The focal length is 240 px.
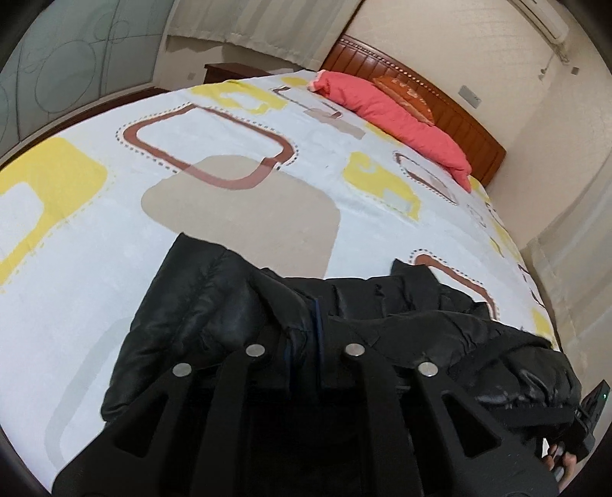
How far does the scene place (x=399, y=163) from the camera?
639mm

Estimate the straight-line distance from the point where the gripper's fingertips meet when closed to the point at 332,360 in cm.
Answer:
5.6

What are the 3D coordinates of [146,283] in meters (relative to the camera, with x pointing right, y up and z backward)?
(-0.117, -0.026, -0.143)

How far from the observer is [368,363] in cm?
6.8

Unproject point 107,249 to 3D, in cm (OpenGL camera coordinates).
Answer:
(-16.0, 0.0, -14.1)

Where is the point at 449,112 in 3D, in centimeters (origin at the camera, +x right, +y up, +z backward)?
(96.8, 91.2, -116.2)

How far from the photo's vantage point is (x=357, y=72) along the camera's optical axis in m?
1.161

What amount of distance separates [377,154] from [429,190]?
182 mm

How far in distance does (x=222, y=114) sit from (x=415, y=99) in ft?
3.400

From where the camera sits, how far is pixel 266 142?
1.214ft

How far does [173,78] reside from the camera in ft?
4.686

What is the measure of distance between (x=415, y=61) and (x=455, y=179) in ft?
2.971

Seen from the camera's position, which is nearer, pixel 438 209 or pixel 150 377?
pixel 150 377

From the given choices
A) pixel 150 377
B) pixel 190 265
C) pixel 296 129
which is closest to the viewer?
pixel 150 377

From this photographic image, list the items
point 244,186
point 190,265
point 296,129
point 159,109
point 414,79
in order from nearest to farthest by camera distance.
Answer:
point 190,265, point 244,186, point 159,109, point 296,129, point 414,79

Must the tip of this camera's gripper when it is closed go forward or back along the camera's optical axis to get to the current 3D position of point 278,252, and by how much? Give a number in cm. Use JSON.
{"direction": "forward", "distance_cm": 9.2}

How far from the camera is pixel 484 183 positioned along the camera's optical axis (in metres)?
1.326

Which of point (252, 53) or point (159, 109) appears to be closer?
point (159, 109)

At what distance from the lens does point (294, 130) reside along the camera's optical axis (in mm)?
457

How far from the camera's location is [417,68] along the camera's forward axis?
1077mm

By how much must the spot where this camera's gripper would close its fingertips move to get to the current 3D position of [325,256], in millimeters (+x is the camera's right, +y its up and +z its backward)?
(21, 26, -116)

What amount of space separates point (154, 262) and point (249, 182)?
0.522ft

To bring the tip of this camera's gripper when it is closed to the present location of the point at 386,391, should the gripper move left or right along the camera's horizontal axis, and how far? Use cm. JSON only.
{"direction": "right", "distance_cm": 2.4}

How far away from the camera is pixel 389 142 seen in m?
0.801

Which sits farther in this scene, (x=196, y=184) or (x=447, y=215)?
(x=447, y=215)

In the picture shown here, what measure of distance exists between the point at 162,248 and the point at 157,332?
0.292 ft

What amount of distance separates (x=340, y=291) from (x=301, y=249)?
6.1cm
